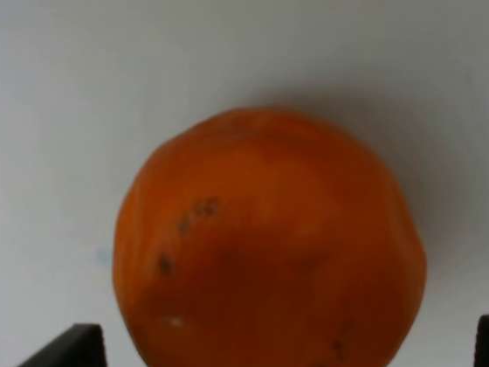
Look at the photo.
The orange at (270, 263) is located 24 mm from the end effector's fingertips.
